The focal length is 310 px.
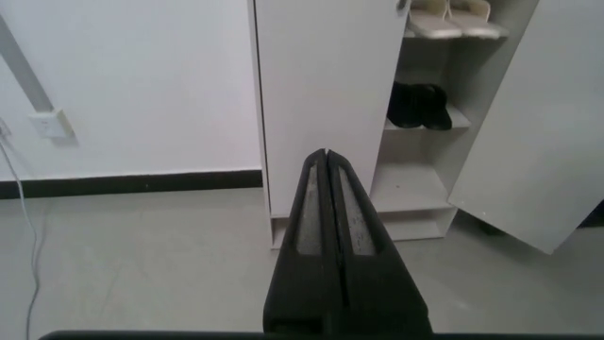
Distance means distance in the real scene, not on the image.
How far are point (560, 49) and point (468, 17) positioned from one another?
186mm

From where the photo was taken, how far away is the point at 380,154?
1080mm

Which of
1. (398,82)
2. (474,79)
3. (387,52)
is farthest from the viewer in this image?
(398,82)

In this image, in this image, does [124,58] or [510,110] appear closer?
[510,110]

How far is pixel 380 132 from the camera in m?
0.72

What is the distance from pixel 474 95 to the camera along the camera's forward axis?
801mm

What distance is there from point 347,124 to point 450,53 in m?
0.48

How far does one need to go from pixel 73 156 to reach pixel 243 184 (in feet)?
1.90

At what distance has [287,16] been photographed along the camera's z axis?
53.3cm

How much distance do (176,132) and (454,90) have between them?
878 mm

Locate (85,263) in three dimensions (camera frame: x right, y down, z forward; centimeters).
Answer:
(-66.1, 27.4, 93.2)

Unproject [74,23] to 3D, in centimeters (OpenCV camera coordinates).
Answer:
(-58.6, -38.9, 78.5)

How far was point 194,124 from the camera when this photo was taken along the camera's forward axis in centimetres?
100.1

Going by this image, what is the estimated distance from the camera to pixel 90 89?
895 millimetres

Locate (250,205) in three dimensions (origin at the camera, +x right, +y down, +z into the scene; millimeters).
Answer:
(-182, 114, 1111)

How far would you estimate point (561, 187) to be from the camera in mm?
693

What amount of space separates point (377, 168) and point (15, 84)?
1109mm

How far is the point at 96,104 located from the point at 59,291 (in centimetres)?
55.4

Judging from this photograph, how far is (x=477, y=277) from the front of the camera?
36.61 inches

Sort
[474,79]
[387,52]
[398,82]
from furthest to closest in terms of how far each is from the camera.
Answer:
[398,82] > [474,79] > [387,52]

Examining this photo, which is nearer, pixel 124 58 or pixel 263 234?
pixel 124 58

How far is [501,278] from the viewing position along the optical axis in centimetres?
93.0

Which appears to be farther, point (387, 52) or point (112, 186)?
point (112, 186)
